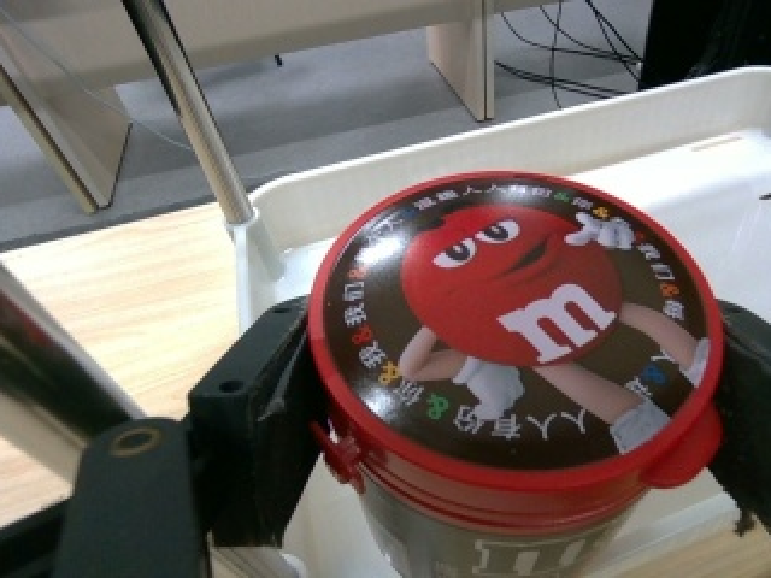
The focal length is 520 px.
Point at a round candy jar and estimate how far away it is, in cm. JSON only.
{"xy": [516, 335], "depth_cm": 7.8}
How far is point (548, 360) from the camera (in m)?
0.075
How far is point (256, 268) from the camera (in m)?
0.221
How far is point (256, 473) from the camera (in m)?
0.068
